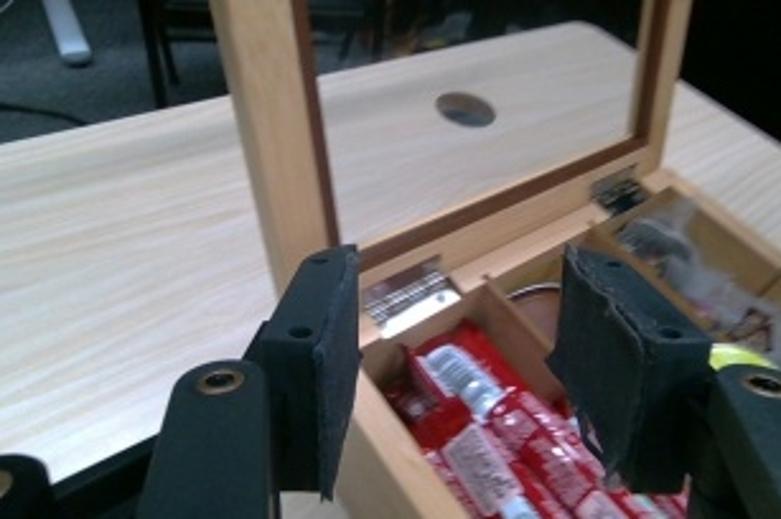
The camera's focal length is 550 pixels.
Planning a pinch grasp: is the hinge near 415,293 narrower than the 30 millimeters finger gap? Answer yes or no.

Yes.

Find the depth of the hinge near 415,293.

Its depth is about 216 millimeters.

